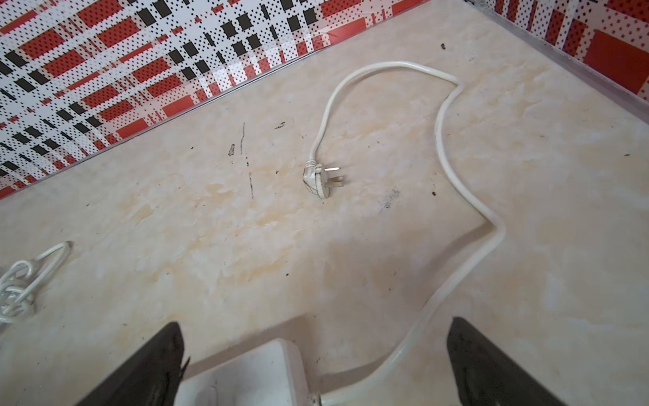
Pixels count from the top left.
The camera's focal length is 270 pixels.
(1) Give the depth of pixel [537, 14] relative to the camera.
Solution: 36.4 cm.
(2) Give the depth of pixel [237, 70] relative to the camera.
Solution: 50.3 cm.
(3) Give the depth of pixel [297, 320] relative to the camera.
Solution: 22.3 cm.
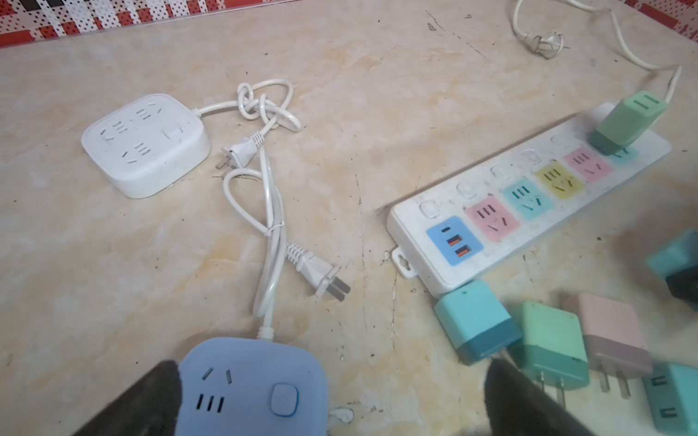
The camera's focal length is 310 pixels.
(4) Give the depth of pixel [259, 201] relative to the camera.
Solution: 29.9 cm.
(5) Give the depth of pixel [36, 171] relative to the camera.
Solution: 29.8 cm.
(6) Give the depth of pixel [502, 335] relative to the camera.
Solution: 22.7 cm.
